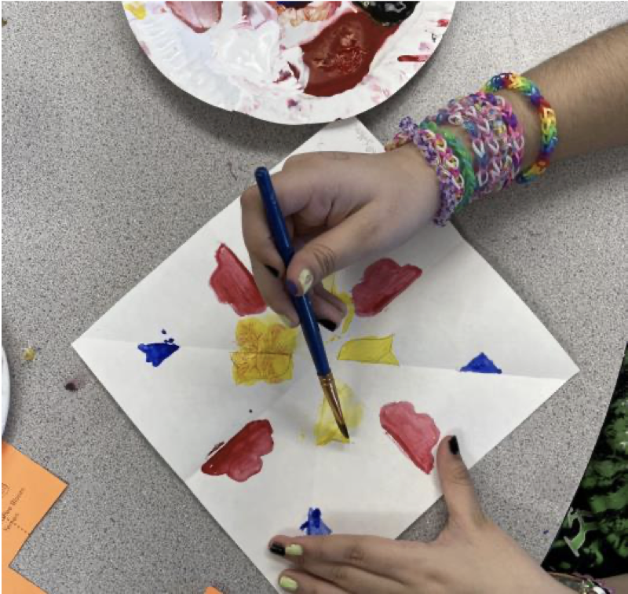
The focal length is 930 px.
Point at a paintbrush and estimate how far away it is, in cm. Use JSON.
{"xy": [300, 302], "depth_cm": 53.4}
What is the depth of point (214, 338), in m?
0.59
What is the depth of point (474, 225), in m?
0.61
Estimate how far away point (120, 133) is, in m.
0.61
